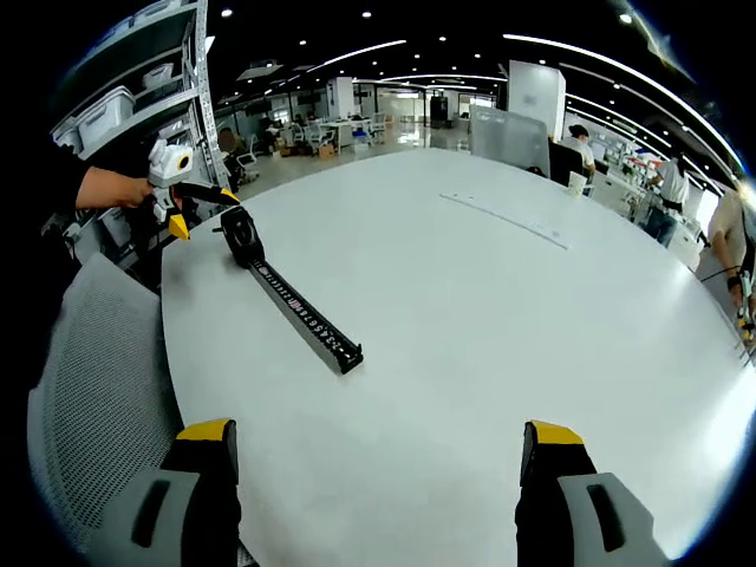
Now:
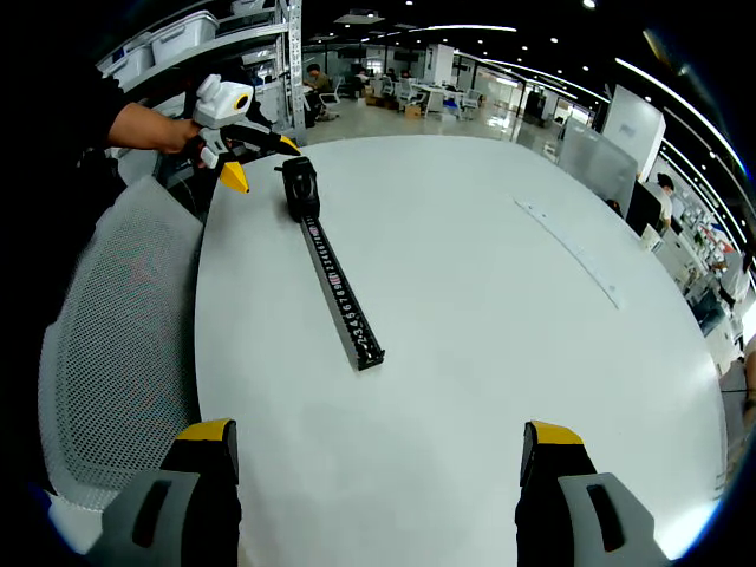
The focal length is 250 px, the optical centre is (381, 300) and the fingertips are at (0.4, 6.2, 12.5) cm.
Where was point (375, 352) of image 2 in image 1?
[352, 351]
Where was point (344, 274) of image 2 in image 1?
[302, 297]
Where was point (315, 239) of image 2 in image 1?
[267, 277]
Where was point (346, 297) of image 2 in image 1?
[310, 314]
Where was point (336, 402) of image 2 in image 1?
[327, 409]
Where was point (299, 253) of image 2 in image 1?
[254, 292]
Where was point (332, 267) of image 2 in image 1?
[289, 295]
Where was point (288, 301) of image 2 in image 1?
[256, 334]
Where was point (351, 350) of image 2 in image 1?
[328, 356]
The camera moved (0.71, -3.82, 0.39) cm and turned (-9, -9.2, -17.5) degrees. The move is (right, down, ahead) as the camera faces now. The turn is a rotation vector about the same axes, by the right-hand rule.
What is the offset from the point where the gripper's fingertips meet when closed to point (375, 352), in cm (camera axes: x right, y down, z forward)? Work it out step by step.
Same point in image 1: (352, 351)
Lens distortion: small
Without the rotation = (352, 351) rotated by (9, 9.2, 17.5) degrees = (384, 307)
Parallax in y = 307 - 352 = -45 px
Pixels from centre = 307 - 300 = 7 px
Depth = (focal length · move down - pixels from centre · move ahead) / parallax = (250 · (-3.82) - 7 · 0.39) / (-45) = (-955 - 2.73) / (-45) = -957.73 / (-45) = 21.3 cm
Right of the camera = (x - centre x) · depth / focal length = (375 - 381) · 21.3 / 250 = -0.5 cm
Down from the camera = (y - centre y) · depth / focal length = (352 - 300) · 21.3 / 250 = 4.4 cm
Offset = (right, down, depth) - fingertips = (-0.5, 4.4, 21.3) - (0.4, 6.2, 12.5) = (-0.9, -1.8, 8.8) cm
Between the fingers? no
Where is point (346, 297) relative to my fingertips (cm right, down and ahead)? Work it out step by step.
Same point in image 1: (310, 314)
Lens distortion: small
Without the rotation = (310, 314) rotated by (9, 9.2, 17.5) degrees = (356, 260)
Parallax in y = 260 - 297 = -37 px
Pixels from centre = 260 - 300 = -40 px
Depth = (focal length · move down - pixels from centre · move ahead) / parallax = (250 · (-3.82) - (-40) · 0.39) / (-37) = (-955 - (-15.6)) / (-37) = -939.4 / (-37) = 25.4 cm
Right of the camera = (x - centre x) · depth / focal length = (346 - 381) · 25.4 / 250 = -3.6 cm
Down from the camera = (y - centre y) · depth / focal length = (297 - 300) · 25.4 / 250 = -0.3 cm
Offset = (right, down, depth) - fingertips = (-3.6, -0.3, 25.4) - (0.4, 6.2, 12.5) = (-4.0, -6.5, 12.9) cm
Between the fingers? no
